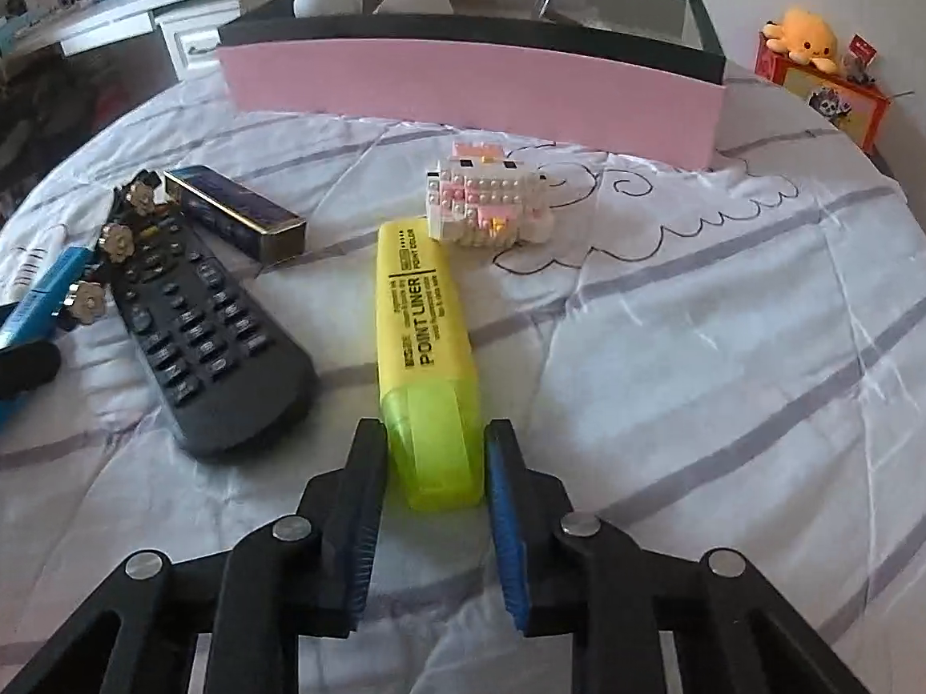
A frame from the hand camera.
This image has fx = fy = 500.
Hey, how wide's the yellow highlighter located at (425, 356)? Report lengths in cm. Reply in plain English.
The breadth of the yellow highlighter located at (425, 356) is about 2.4cm.
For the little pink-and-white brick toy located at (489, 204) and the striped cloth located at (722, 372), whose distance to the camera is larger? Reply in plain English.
Comparing the striped cloth located at (722, 372) and the little pink-and-white brick toy located at (489, 204), the more distant object is the little pink-and-white brick toy.
